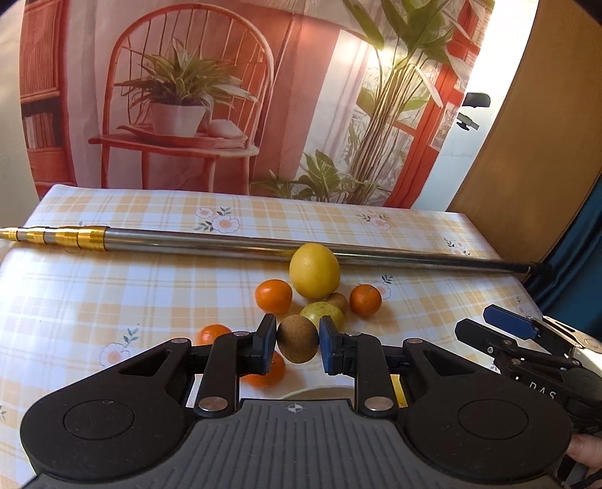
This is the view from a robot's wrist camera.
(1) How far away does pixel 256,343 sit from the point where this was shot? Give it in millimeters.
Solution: about 106 mm
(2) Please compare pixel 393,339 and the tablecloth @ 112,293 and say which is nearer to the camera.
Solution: the tablecloth @ 112,293
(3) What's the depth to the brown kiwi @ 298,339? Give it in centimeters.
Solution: about 13.4 cm
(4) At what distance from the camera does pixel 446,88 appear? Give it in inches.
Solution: about 22.5 in
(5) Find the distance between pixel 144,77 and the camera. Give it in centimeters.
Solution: about 48.6 cm
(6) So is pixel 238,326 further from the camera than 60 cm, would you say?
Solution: nope
